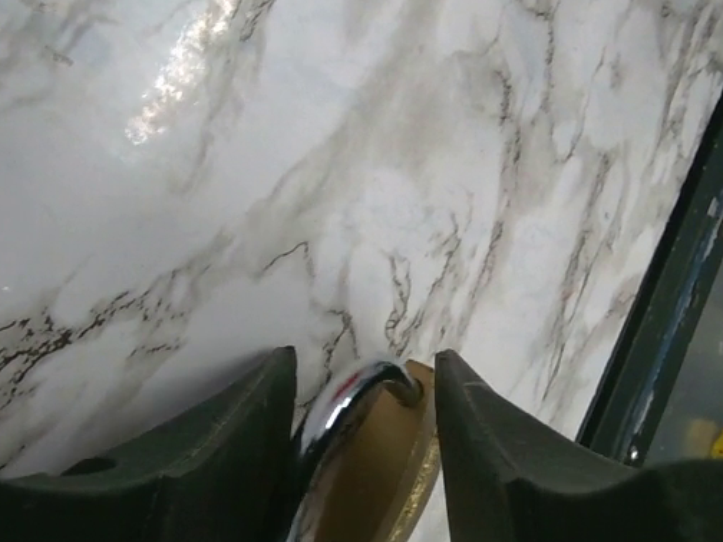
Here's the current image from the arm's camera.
depth at point (398,254) (cm) ... 18
less depth (point (644,425) vs point (532,387)) ... point (532,387)
3D distance between point (532,387) and point (88,453) (cm) ... 21
point (144,102) depth (from camera) (cm) ... 11
distance from camera to point (88,453) (cm) ... 12
distance camera to point (342,277) (cm) ... 16
measured depth of point (720,330) (cm) ... 55
distance from point (398,254) to point (144,102) (cm) ... 9
